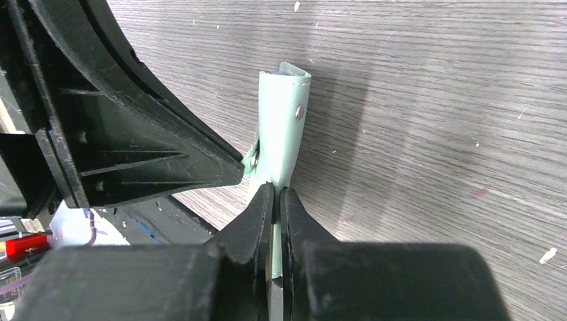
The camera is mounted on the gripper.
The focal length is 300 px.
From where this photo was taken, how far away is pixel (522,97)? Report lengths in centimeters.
12.6
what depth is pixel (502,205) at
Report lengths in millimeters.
135
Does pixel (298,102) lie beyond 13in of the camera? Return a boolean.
False
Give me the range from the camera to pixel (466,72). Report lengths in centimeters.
13.8
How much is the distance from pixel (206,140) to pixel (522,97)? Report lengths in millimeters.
145
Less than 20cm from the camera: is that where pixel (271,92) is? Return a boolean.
True
